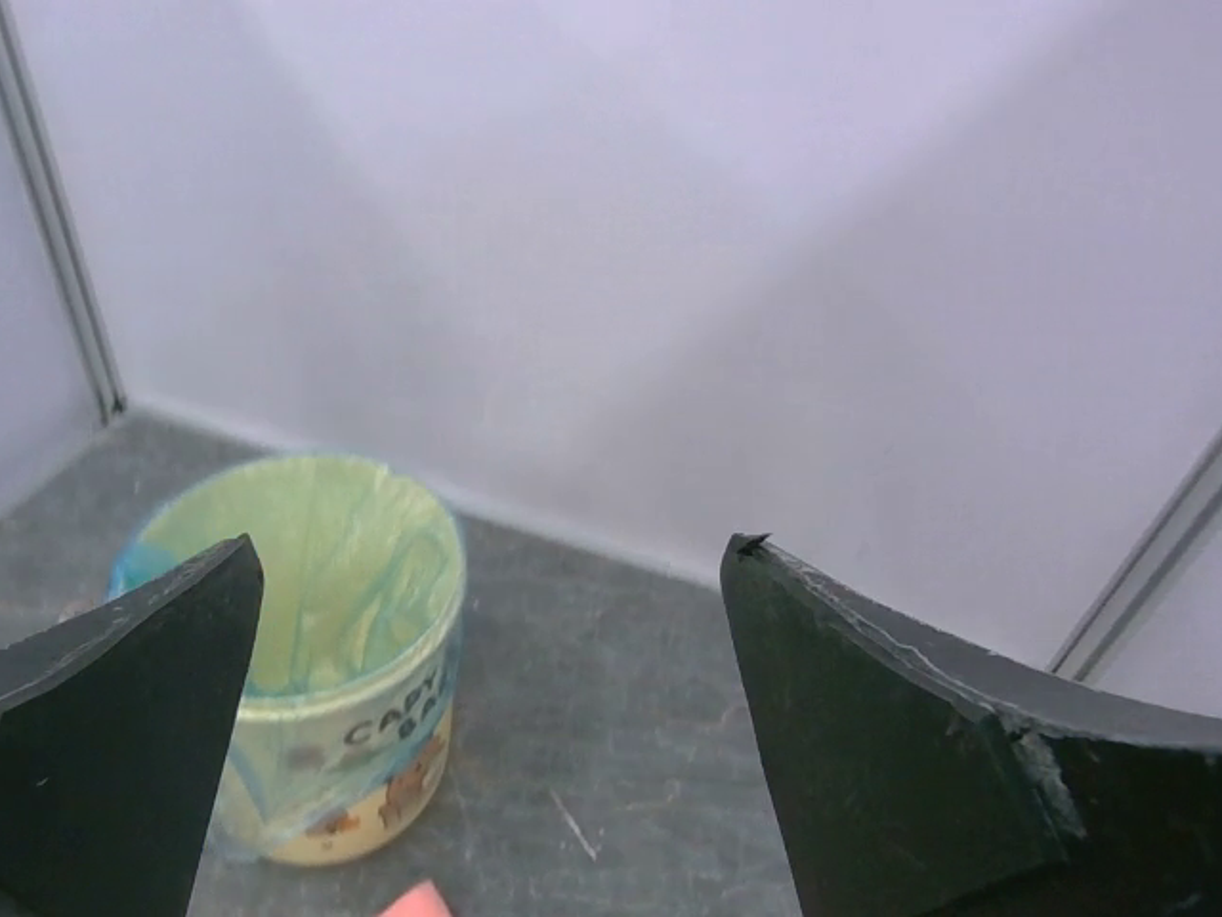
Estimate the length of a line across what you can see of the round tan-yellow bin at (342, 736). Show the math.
Physical size ≈ 30.9 cm
Edge pixels: (247, 464), (394, 835)
Apparent size = sqrt((394 - 247)^2 + (835 - 464)^2) = 399 px
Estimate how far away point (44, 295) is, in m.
1.02
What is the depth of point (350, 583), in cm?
66.5
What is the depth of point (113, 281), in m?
1.03
